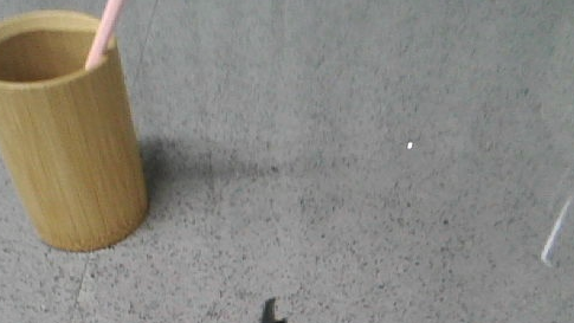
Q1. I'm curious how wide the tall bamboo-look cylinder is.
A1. 7.9 centimetres

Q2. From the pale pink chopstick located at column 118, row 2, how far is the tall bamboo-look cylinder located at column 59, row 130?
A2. 7.4 centimetres

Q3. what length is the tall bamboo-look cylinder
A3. 14.8 centimetres

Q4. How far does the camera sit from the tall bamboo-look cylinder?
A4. 31.2 centimetres

